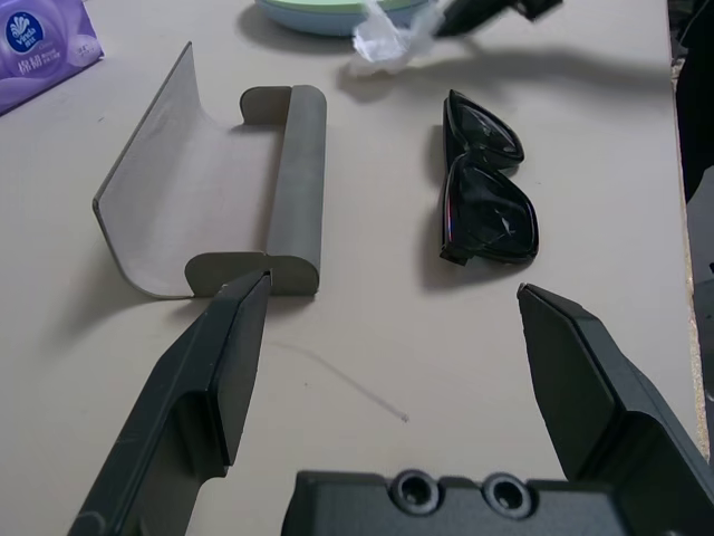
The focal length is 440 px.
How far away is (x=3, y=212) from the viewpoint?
0.250 meters

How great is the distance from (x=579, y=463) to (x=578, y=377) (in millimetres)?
17

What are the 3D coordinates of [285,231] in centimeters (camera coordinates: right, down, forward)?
(-3.2, -1.8, 19.8)

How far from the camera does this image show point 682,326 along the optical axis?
0.652 ft

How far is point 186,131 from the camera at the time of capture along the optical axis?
270 mm

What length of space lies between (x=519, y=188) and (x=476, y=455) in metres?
0.165

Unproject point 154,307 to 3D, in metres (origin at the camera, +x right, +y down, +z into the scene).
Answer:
(-0.095, 0.017, 0.206)

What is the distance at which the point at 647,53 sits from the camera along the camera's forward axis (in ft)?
1.276

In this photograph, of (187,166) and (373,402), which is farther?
(187,166)

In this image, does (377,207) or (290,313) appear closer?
(290,313)

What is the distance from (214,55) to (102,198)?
0.273m

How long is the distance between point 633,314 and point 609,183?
101 mm

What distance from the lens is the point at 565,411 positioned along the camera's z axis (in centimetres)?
9.7

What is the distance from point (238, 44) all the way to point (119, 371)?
334 mm

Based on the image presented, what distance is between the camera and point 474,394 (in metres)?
0.177

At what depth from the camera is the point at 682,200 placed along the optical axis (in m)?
0.257

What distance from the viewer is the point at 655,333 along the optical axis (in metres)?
0.196

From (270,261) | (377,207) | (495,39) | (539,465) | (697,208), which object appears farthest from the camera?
(697,208)

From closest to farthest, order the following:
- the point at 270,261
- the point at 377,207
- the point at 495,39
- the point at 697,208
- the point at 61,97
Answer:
1. the point at 270,261
2. the point at 377,207
3. the point at 61,97
4. the point at 495,39
5. the point at 697,208

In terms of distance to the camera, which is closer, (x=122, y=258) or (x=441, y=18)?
(x=122, y=258)

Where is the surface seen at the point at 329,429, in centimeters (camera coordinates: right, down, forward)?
(-1.0, 6.1, 16.8)

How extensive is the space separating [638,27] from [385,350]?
0.447 metres

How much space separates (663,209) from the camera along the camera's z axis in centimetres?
25.2
